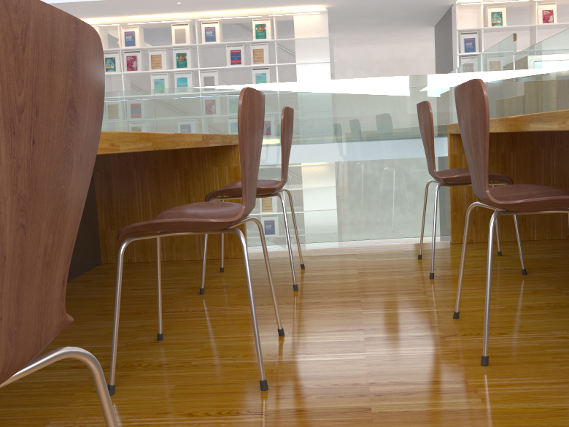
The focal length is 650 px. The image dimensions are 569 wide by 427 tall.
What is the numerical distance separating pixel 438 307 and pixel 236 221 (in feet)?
2.86

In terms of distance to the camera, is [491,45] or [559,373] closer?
[559,373]

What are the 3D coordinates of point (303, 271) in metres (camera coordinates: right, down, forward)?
(0.08, 0.25, 2.80)

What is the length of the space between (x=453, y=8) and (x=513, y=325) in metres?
7.88

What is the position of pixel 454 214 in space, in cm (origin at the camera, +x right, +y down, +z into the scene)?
(86, 1, 324)

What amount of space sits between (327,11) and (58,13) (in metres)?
9.02

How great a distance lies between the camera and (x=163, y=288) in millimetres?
2627

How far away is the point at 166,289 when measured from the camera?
261cm

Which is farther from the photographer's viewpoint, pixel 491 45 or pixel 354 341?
pixel 491 45

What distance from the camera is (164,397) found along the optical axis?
1489 mm

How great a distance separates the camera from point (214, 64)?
36.9 ft

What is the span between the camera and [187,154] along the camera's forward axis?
3.17 meters

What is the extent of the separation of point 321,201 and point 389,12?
6.90m

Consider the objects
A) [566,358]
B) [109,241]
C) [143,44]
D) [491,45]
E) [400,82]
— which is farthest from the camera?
[491,45]

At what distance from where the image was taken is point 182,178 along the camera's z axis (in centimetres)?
318

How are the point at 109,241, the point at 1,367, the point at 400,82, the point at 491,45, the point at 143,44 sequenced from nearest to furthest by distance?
the point at 1,367 < the point at 109,241 < the point at 400,82 < the point at 143,44 < the point at 491,45

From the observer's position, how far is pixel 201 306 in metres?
2.29

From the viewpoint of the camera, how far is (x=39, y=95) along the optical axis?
54 cm

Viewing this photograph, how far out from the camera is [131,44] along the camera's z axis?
9.13 metres

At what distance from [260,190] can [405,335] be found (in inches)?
34.8

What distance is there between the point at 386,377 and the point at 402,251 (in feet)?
5.44

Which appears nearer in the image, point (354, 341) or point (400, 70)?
point (354, 341)

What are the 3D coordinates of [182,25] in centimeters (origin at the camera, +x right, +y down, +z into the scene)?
(-142, -260, 907)
